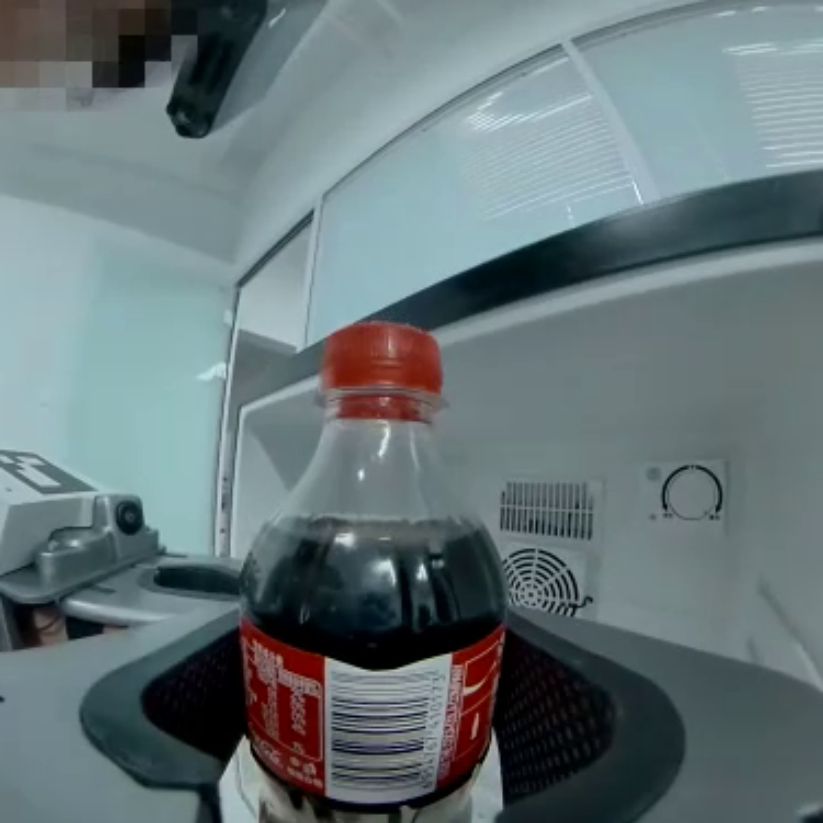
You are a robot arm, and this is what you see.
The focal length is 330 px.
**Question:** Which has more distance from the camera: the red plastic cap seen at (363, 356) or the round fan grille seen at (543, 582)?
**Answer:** The round fan grille is more distant.

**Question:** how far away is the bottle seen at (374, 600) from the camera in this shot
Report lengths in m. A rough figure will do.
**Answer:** Roughly 0.07 meters.

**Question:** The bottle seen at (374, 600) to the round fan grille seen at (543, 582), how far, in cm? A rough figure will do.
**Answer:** The distance is about 25 centimeters.

